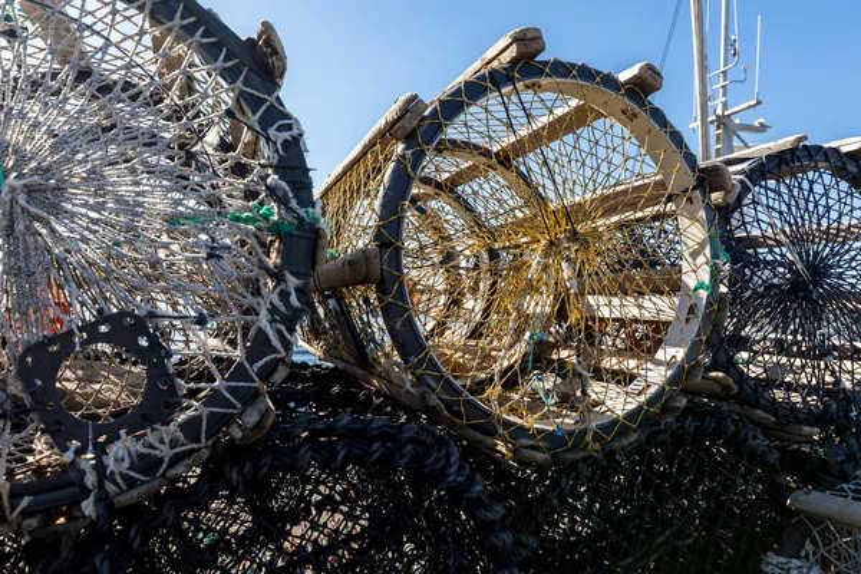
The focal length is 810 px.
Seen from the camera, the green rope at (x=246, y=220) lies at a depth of 1.04m.
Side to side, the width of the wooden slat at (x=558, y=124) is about 0.05m.
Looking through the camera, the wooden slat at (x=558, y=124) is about 1.43m away.
